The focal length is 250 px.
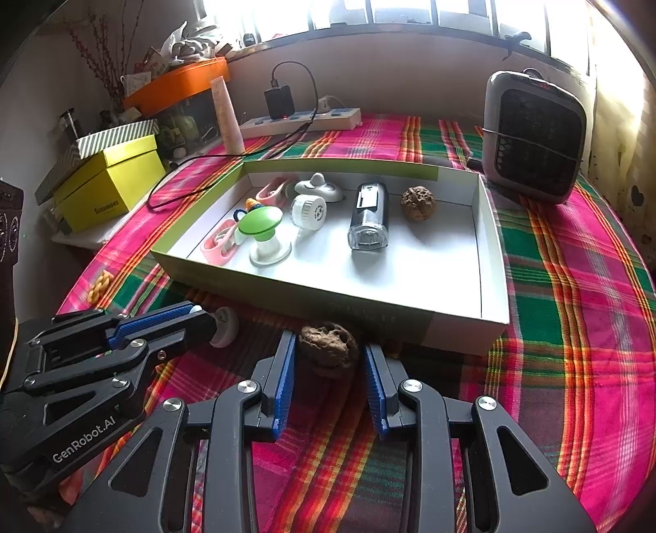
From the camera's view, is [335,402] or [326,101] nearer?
[335,402]

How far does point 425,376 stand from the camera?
0.115 metres

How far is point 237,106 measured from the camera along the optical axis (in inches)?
21.03

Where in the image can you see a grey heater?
(533, 139)

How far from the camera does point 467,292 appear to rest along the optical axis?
14.2 cm

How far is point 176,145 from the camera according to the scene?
46.9 centimetres

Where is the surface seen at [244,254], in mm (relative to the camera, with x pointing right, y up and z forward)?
(-65, 17, 196)

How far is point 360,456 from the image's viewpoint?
95 millimetres

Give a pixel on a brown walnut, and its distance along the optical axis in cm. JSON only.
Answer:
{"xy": [325, 342], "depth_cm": 10.4}

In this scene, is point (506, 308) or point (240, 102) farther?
point (240, 102)

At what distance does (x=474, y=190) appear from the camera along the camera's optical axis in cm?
18.1

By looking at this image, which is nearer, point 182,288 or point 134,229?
point 182,288

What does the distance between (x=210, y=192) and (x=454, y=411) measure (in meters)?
0.248

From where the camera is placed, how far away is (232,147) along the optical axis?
366 millimetres

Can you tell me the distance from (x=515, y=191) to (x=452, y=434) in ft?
0.848

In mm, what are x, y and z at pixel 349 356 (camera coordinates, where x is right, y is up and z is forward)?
(11, -36, 108)

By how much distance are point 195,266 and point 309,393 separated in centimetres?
10.6

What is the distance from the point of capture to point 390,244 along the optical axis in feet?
0.585

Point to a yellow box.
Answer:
[110,184]

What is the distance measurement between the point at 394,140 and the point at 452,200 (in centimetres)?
18.3
